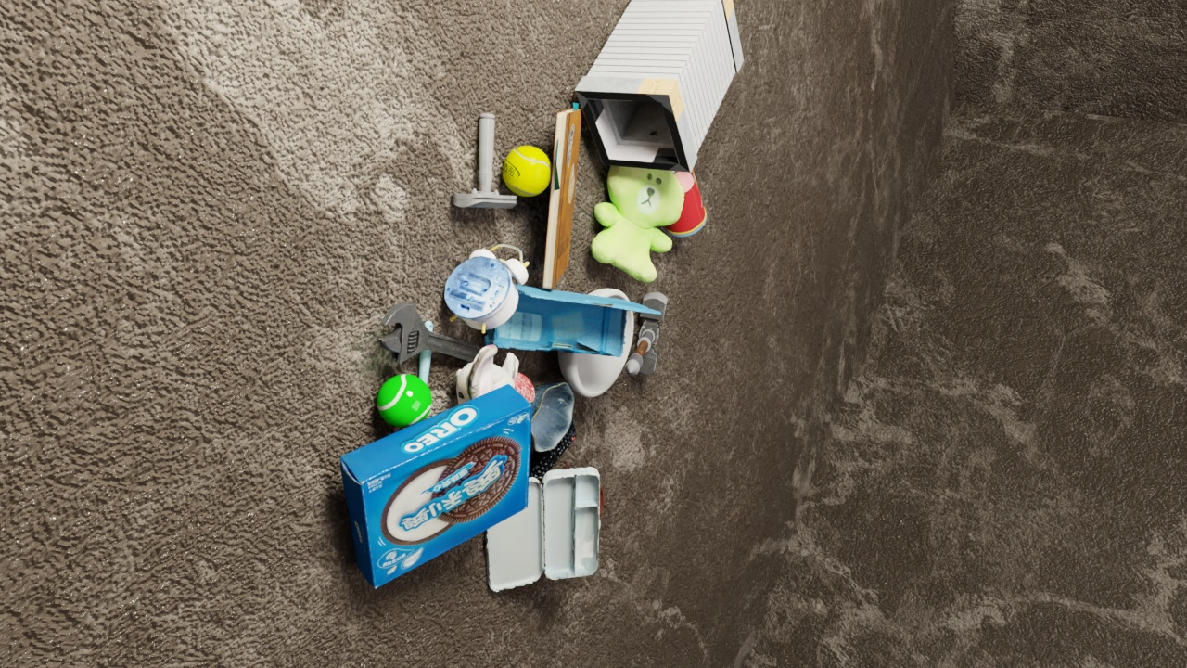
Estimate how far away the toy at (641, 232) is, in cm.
135.3
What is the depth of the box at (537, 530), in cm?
134.2
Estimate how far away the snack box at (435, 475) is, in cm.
106.6
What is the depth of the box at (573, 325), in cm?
119.5
